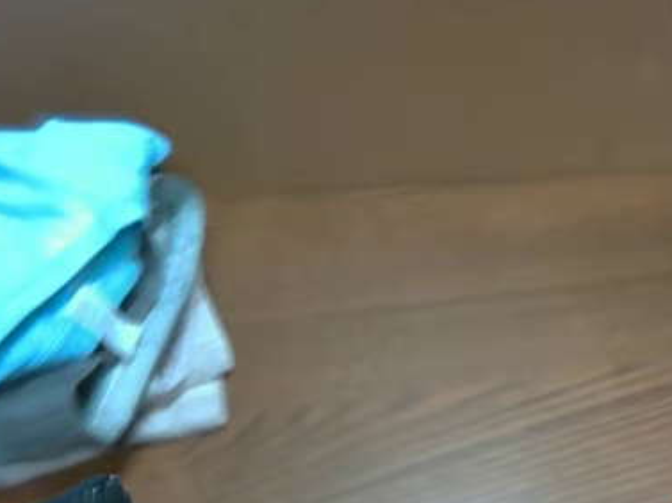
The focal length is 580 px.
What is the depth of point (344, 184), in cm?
59.6
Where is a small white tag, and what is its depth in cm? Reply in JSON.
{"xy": [118, 330], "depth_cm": 36.0}
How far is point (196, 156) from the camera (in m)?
0.532
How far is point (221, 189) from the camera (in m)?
0.569
